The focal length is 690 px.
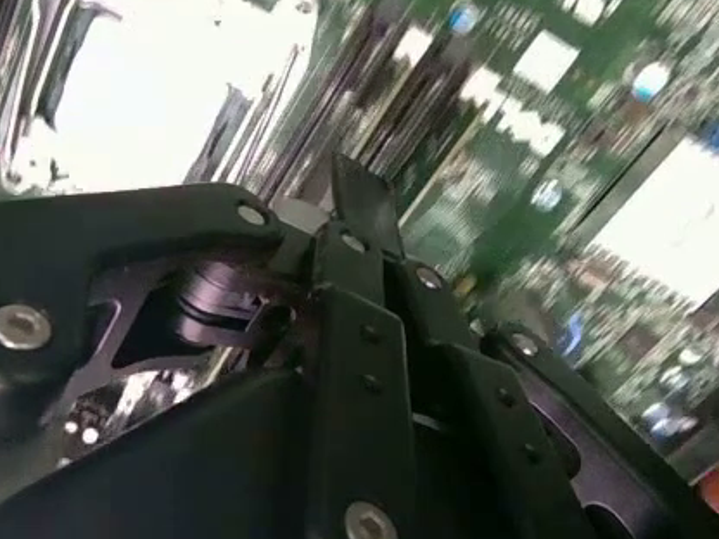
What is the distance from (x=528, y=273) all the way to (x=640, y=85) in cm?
6.9

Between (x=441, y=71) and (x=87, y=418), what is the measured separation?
18.6cm

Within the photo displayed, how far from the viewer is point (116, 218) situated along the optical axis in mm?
95

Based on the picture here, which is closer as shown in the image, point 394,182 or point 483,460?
point 483,460

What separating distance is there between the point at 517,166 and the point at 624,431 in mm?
110

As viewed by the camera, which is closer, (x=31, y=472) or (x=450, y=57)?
(x=31, y=472)

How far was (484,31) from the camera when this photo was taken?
19.0 centimetres

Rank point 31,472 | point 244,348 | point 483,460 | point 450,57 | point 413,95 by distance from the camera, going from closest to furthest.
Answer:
point 31,472 < point 483,460 < point 244,348 < point 450,57 < point 413,95

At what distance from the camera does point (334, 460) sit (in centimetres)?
7.2

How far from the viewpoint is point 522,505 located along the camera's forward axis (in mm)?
80

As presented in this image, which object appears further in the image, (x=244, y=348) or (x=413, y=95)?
(x=413, y=95)

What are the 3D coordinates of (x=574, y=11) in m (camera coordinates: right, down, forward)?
(0.058, -0.070, 0.187)

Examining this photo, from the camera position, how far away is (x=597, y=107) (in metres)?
0.201

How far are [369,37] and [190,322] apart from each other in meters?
0.111

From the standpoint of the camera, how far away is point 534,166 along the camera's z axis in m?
0.211

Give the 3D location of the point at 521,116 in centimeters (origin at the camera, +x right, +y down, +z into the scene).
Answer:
(4.7, -4.5, 20.3)

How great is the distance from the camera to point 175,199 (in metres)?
0.107

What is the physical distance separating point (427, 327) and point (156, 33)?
4.76 inches

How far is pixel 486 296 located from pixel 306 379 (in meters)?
0.135

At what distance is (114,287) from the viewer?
0.302ft

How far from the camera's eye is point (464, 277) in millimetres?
231

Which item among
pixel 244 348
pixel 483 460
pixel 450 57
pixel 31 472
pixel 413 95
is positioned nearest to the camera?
pixel 31 472

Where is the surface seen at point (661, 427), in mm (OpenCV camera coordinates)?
(107, 56, 255)
